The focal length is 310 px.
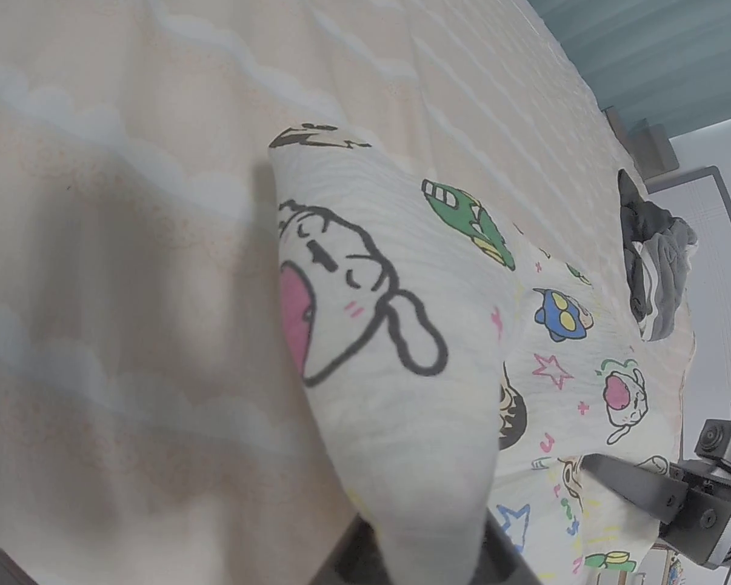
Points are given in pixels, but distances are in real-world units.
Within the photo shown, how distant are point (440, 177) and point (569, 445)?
182mm

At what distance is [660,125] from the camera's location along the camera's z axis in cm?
116.1

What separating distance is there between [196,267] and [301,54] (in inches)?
5.26

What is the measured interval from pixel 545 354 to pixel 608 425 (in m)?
0.055

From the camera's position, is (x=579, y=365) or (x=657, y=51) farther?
(x=657, y=51)

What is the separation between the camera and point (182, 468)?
0.292 feet

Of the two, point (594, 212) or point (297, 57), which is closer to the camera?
point (297, 57)

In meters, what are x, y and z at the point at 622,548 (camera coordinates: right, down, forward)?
(0.141, 0.151, 0.109)

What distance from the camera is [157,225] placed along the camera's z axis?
0.103 meters

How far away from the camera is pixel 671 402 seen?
70.1 cm

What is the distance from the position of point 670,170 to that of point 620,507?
195.5cm

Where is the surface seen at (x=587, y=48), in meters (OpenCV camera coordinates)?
(0.911, -1.092, 0.936)

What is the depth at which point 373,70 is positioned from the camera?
0.183 meters

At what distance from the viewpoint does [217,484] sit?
9.3 cm

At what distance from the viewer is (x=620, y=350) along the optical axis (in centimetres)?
20.2

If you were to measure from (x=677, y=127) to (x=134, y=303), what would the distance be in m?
2.289

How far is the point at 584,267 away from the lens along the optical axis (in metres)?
0.343

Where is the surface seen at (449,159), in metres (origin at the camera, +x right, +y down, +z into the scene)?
(0.058, -0.097, 0.210)

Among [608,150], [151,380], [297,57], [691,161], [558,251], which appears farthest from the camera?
[691,161]

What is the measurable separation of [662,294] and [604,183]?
0.944 ft

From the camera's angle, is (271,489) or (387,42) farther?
(387,42)

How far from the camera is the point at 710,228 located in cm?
90.9

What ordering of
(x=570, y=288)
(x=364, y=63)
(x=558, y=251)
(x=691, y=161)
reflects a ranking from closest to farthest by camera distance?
(x=364, y=63) < (x=570, y=288) < (x=558, y=251) < (x=691, y=161)
